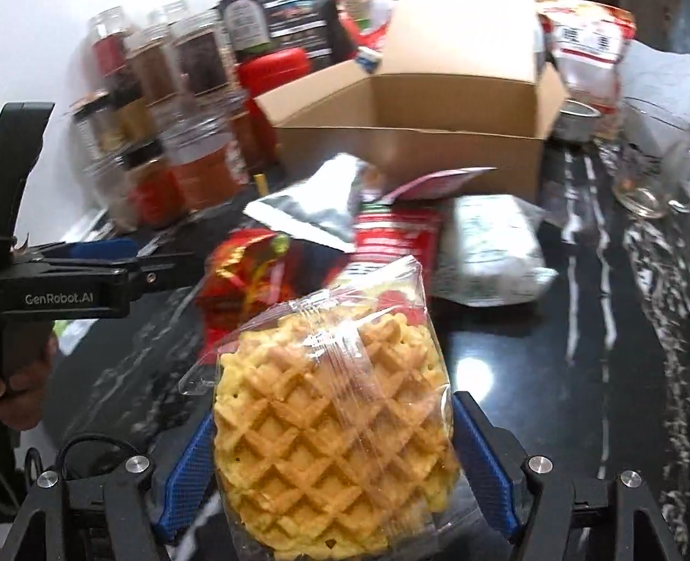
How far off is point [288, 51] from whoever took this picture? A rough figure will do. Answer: 14 in
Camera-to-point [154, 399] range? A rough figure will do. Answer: 8 in
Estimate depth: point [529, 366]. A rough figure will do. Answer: 7 in
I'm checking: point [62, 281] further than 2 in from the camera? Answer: yes
